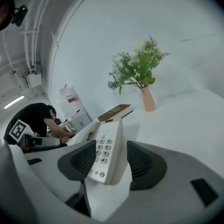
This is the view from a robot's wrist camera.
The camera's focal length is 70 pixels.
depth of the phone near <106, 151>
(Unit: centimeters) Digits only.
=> 17.1
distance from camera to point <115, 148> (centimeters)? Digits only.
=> 16.9
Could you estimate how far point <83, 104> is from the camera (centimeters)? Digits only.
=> 97.3
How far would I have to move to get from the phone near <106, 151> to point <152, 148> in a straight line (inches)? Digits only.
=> 5.6
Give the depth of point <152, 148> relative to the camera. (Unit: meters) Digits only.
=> 0.064
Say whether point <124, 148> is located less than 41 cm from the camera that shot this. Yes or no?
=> Yes.
